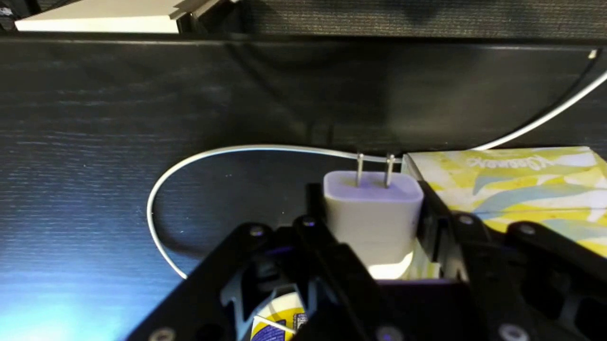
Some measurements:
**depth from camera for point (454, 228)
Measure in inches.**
About 4.9 inches

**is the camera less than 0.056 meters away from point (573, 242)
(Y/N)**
N

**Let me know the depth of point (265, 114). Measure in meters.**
About 0.206 meters

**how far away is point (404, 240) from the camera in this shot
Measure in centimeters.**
About 15.3 centimeters

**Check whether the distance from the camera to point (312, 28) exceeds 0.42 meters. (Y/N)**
Y

